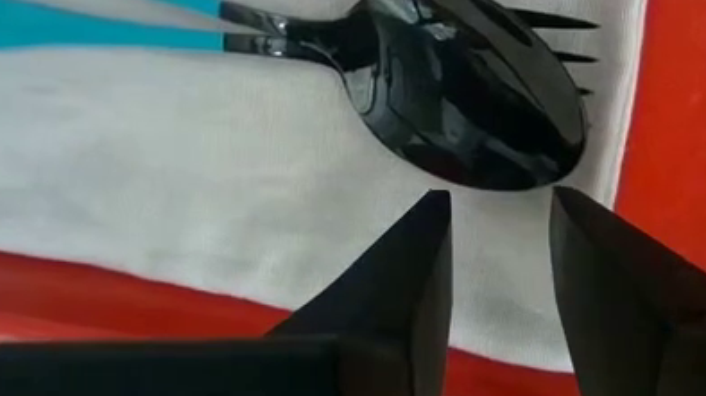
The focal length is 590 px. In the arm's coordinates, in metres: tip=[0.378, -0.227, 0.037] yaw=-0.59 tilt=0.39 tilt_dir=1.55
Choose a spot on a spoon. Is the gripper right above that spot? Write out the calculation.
Spoon: at (468, 101)
Where the gripper would land: (508, 194)
Gap right in the picture ≈ -0.008 m
Gap up in the picture ≈ 0.020 m
Picture right, in the arm's axes = (cos(yaw), sin(yaw)) = (cos(-0.59), sin(-0.59)) = (0.831, -0.556)
Picture up, in the arm's axes = (-sin(yaw), cos(yaw)) = (0.556, 0.831)
Move = gap right × picture right + gap up × picture up = -0.008 × (0.831, -0.556) + 0.020 × (0.556, 0.831) = (0.004, 0.021) m
New position = tip + move = (0.378, -0.227) + (0.004, 0.021) = (0.382, -0.206) m
Distance to move = √(0.004² + 0.021²) = 0.021 m
Lined up (within 0.02 m)? 0.021 ≥ 0.02, so no
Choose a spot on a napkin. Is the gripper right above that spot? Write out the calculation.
Napkin: at (219, 167)
Where the gripper would land: (508, 194)
Gap right in the picture ≈ -0.077 m
Gap up in the picture ≈ 0.002 m
Picture right, in the arm's axes = (cos(yaw), sin(yaw)) = (cos(-0.59), sin(-0.59)) = (0.831, -0.556)
Picture up, in the arm's axes = (-sin(yaw), cos(yaw)) = (0.556, 0.831)
Move = gap right × picture right + gap up × picture up = -0.077 × (0.831, -0.556) + 0.002 × (0.556, 0.831) = (-0.063, 0.044) m
New position = tip + move = (0.378, -0.227) + (-0.063, 0.044) = (0.315, -0.183) m
Distance to move = √((-0.063)² + 0.044²) = 0.077 m
Lined up (within 0.02 m)? 0.077 ≥ 0.02, so no
